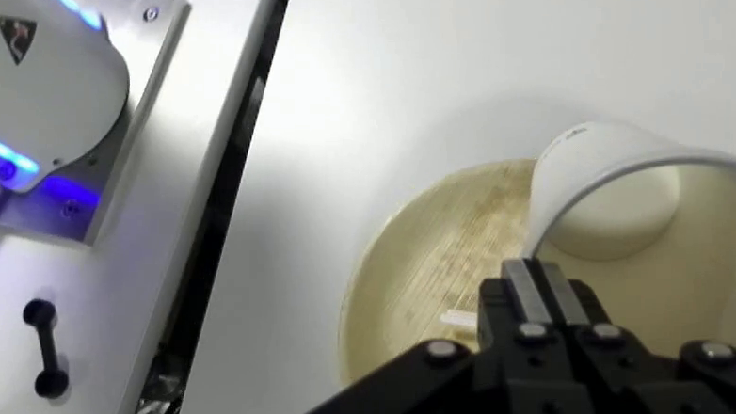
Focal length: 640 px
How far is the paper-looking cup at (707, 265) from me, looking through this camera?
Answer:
It's roughly 22.5 centimetres from the lens.
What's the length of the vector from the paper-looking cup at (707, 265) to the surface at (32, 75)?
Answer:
Close to 50.9 centimetres.
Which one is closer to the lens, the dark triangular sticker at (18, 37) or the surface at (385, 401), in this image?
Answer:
The surface at (385, 401) is closest.
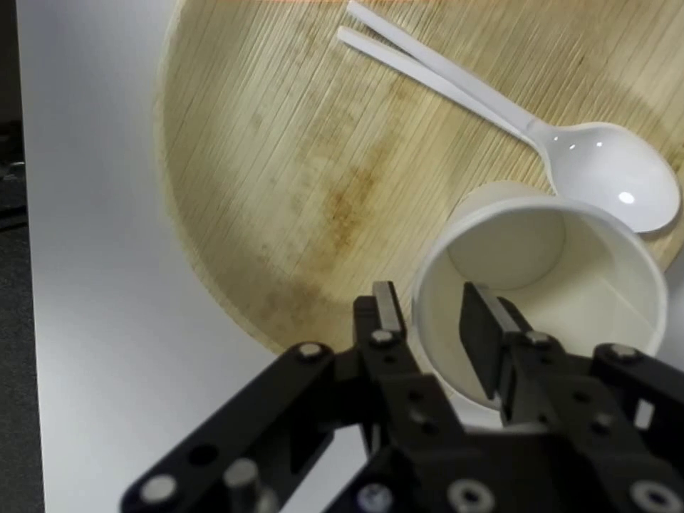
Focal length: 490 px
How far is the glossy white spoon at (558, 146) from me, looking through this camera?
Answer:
It's roughly 21.5 centimetres from the lens.
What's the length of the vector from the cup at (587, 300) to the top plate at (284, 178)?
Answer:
Close to 15.8 centimetres.
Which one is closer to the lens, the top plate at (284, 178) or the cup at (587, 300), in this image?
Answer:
The cup is closest.
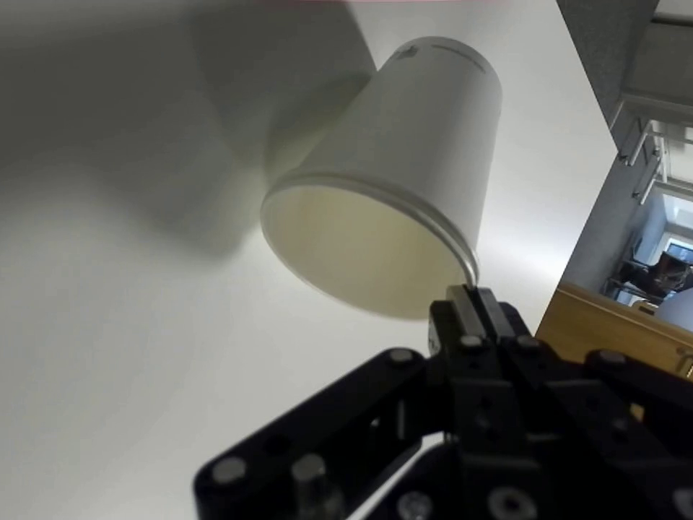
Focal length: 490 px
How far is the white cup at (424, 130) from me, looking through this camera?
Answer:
It's roughly 16.5 centimetres from the lens.
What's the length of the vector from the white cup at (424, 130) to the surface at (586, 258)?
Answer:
Close to 430.5 centimetres.
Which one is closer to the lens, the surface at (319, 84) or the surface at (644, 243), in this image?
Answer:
The surface at (319, 84) is closest.
